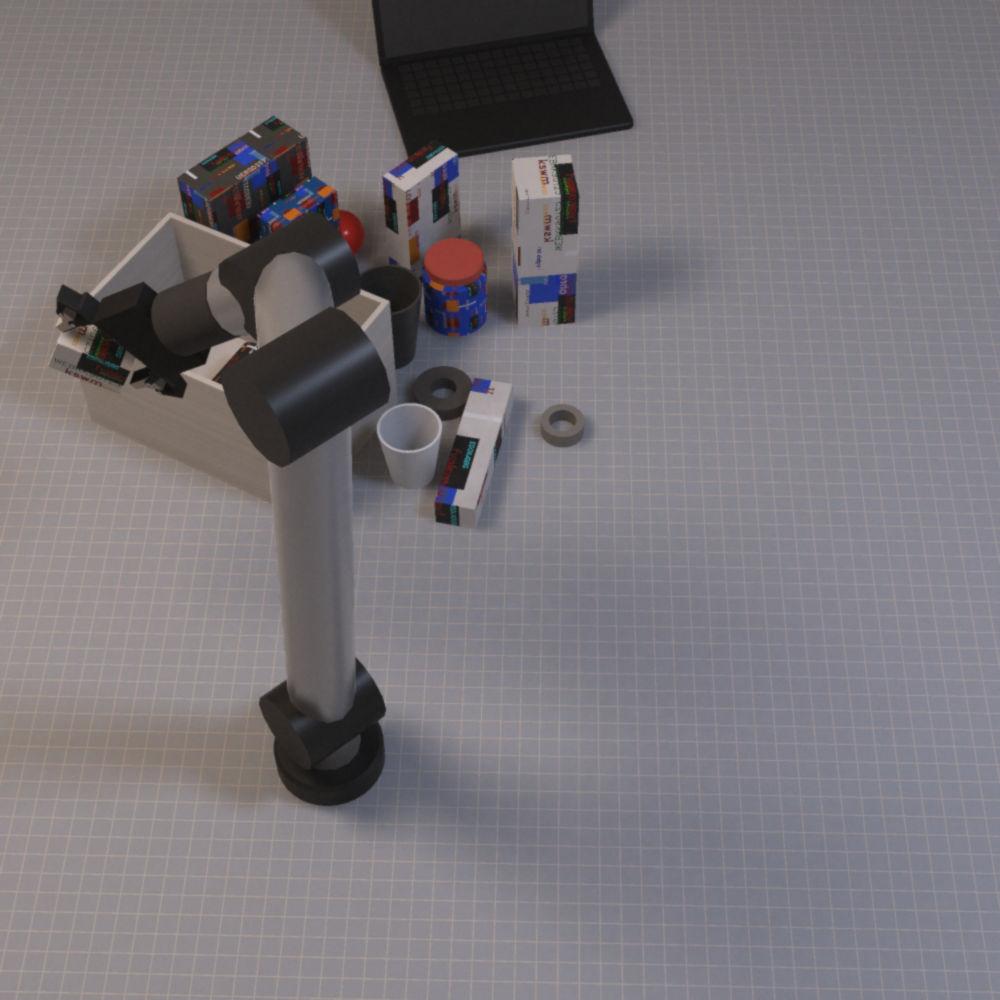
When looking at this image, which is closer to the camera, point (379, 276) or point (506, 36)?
point (379, 276)

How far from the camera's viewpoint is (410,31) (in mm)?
2463

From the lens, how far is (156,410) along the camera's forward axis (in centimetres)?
199.6

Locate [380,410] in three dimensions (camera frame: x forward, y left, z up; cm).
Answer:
(207.1, 13.9, 10.4)

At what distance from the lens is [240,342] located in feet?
7.107

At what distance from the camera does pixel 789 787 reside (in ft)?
5.856

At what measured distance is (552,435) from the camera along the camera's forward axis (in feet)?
6.727

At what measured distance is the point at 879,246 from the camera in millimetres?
2265

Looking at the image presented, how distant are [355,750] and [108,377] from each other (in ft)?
1.437

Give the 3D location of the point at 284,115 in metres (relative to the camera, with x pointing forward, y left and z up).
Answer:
(2.433, 0.295, 0.527)

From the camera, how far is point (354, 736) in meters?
1.725

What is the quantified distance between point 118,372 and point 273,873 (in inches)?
19.95

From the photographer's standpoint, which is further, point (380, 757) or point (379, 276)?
point (379, 276)

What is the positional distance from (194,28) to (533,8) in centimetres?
49.1

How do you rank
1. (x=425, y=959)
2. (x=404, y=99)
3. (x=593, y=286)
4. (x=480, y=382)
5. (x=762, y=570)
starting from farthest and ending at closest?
(x=404, y=99) > (x=593, y=286) > (x=480, y=382) > (x=762, y=570) > (x=425, y=959)

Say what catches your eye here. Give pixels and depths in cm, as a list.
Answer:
- jar (455, 287): 210.6 cm

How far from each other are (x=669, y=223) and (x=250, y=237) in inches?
21.64

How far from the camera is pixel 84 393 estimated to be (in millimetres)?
2053
